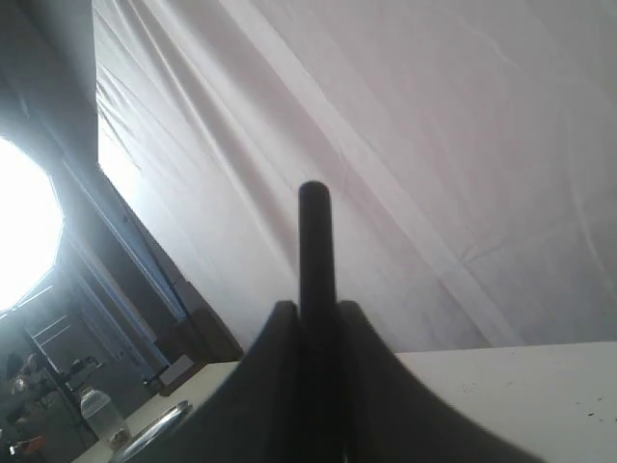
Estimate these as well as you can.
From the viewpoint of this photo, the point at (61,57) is 2.50 m away.
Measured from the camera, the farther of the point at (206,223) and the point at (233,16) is the point at (206,223).
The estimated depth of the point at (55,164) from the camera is 3.37 m.
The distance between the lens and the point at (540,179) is 0.47 m.
